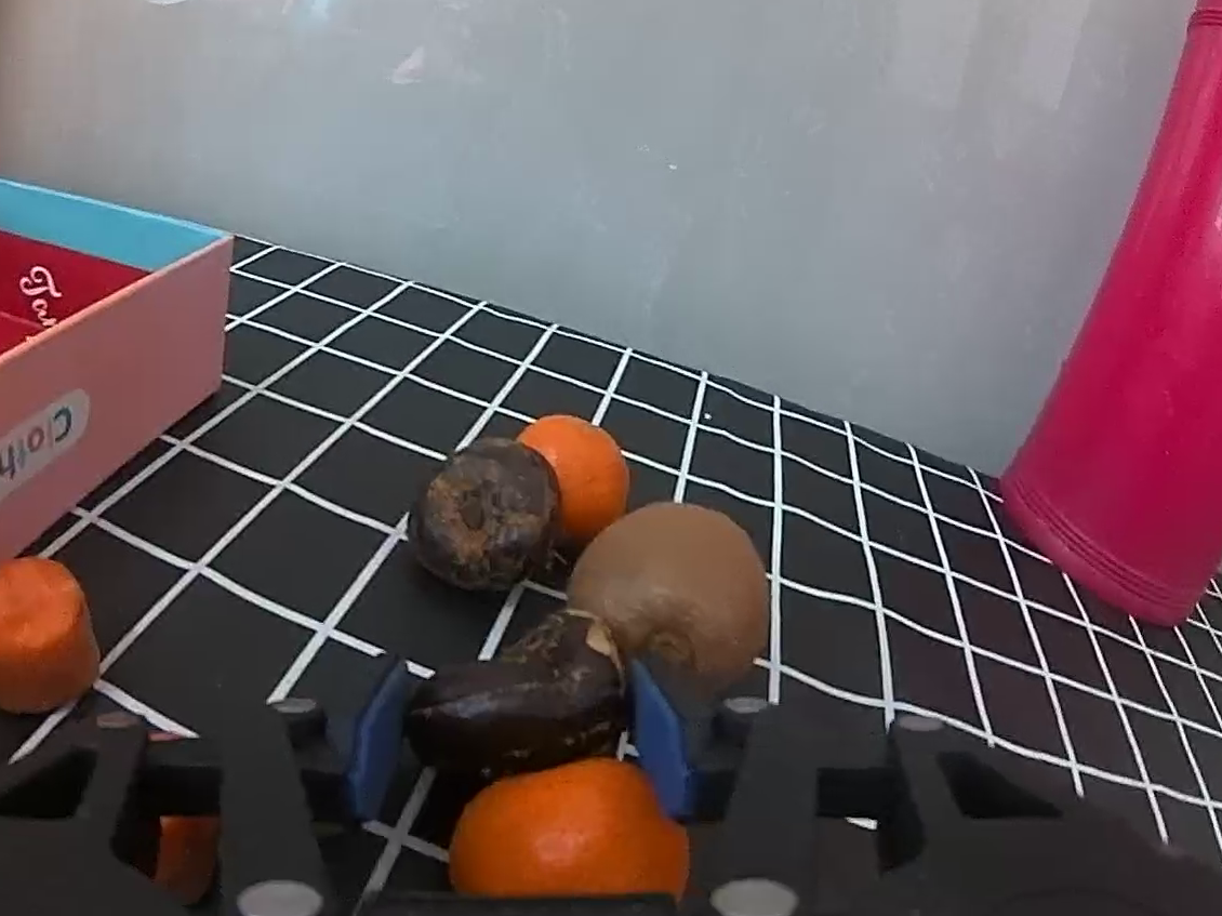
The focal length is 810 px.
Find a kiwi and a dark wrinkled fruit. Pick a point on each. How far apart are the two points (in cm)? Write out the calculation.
Kiwi: pixel (675, 578), depth ≈ 17.8 cm
Dark wrinkled fruit: pixel (482, 523), depth ≈ 20.7 cm
Difference across the image ≈ 4.6 cm
Depth difference = 20.7 - 17.8 = 2.9 cm
Straight-line distance = sqrt(difference across the image^2 + depth difference^2) = sqrt(4.6^2 + 2.9^2) = 5.4 cm
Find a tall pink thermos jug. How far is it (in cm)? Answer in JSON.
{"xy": [1203, 348], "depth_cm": 25.2}
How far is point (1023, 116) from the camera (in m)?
0.317
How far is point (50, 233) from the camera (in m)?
0.256
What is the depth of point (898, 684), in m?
0.224
